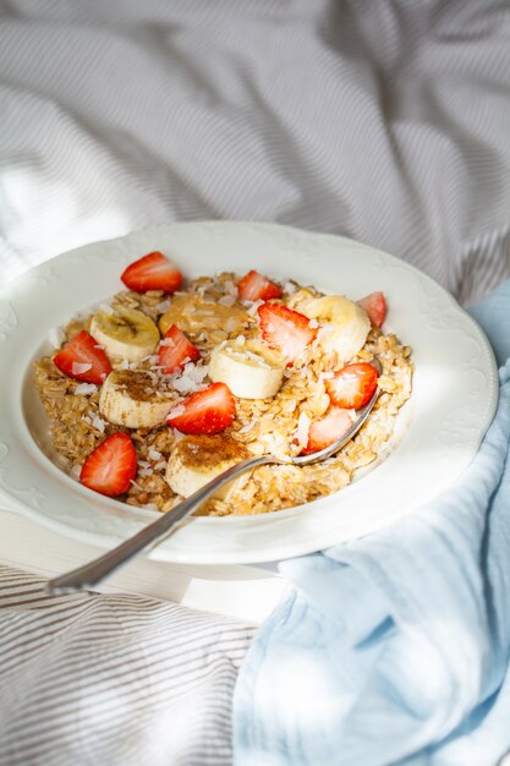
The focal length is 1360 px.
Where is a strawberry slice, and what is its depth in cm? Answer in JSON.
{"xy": [204, 410], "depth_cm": 61.9}
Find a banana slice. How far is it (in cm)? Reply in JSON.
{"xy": [204, 464], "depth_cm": 59.5}
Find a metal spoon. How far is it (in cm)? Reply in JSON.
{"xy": [186, 509], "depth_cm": 55.5}
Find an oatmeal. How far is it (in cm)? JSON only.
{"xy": [219, 389], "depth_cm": 62.4}
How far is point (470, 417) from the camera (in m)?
0.600
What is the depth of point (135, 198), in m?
0.823
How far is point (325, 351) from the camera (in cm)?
66.3
